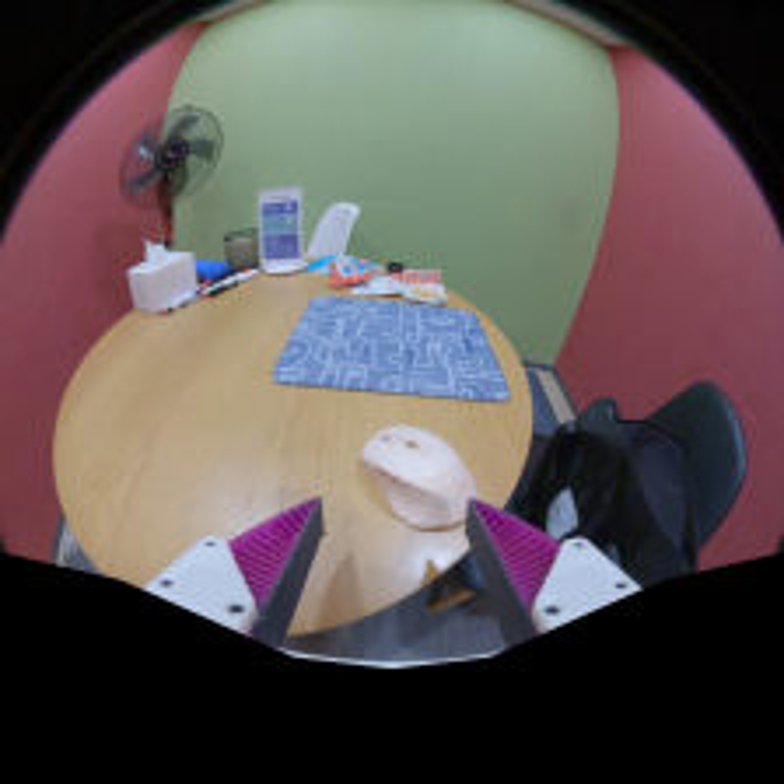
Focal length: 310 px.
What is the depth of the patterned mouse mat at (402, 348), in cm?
45.8
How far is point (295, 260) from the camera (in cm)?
62.2
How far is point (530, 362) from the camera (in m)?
1.761
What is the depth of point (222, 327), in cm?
43.9
